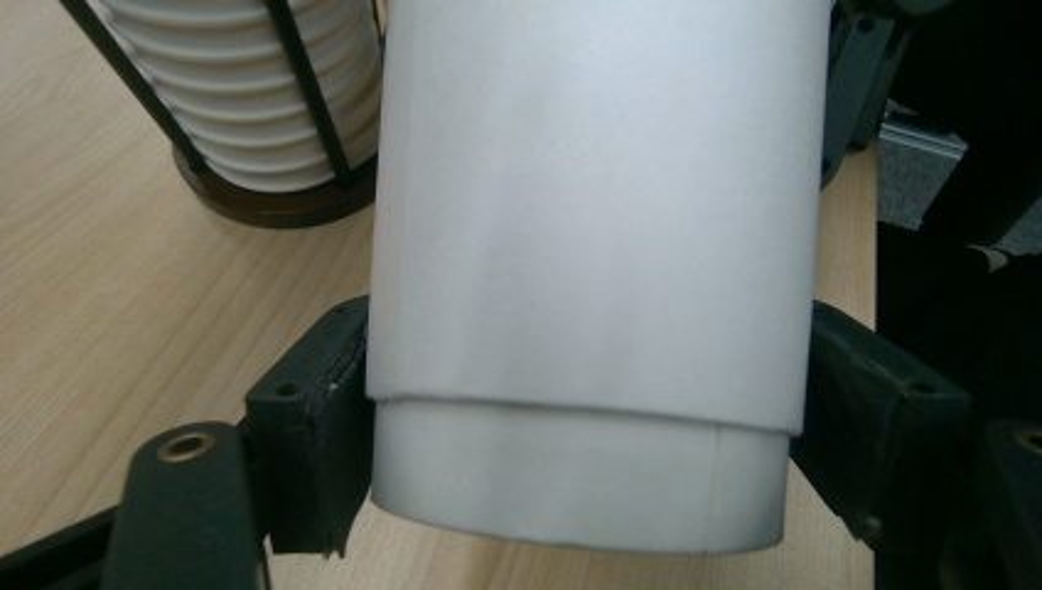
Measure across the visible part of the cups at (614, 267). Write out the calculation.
Actual size ≈ 5.8 cm
Opposite edges: (374, 253), (811, 280)
Size in pixels = √((811 − 374)² + (280 − 253)²) = 438 px
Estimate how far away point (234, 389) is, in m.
0.194
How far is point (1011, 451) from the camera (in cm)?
6.0
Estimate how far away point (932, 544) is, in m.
0.069
